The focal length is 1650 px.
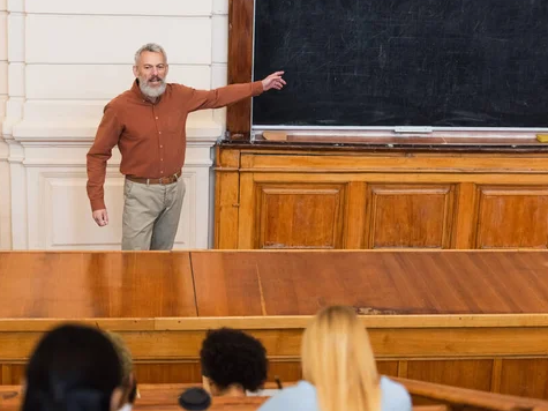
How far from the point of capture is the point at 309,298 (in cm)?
634

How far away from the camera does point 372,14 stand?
9308 mm

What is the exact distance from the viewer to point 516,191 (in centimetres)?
964

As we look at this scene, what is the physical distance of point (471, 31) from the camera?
31.0ft

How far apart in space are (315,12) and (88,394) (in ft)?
21.1

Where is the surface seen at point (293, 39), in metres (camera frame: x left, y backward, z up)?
(-0.11, -9.29, 0.93)

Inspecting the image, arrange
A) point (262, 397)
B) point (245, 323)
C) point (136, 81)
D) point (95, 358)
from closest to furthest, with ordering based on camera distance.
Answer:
point (95, 358), point (262, 397), point (245, 323), point (136, 81)

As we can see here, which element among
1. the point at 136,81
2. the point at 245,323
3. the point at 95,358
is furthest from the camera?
the point at 136,81

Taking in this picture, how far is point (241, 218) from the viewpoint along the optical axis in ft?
31.0

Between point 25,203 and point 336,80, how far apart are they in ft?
6.21

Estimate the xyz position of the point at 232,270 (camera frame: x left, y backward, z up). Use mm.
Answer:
(170, -6769, -267)

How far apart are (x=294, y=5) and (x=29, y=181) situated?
5.82 feet

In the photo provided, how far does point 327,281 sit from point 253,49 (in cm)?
286

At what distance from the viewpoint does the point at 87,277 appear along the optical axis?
257 inches

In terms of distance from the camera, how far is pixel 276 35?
9255 millimetres

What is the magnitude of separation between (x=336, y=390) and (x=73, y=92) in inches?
204

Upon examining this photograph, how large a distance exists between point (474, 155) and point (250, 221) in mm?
1339

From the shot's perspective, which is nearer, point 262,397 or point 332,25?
point 262,397

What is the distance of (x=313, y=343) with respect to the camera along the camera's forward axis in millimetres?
4189

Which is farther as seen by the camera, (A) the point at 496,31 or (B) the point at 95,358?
(A) the point at 496,31

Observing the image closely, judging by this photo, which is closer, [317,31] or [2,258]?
[2,258]

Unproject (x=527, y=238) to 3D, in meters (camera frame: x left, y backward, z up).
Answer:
(-1.50, -9.79, -0.19)

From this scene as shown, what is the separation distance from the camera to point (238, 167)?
9.32m
